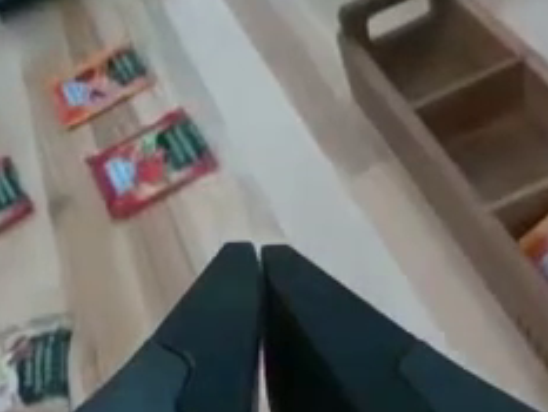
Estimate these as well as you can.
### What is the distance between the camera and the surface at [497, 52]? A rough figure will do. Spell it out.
Seventeen inches

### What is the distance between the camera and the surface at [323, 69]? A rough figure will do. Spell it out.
Twenty inches

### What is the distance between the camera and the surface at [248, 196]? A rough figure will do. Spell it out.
Eighteen inches

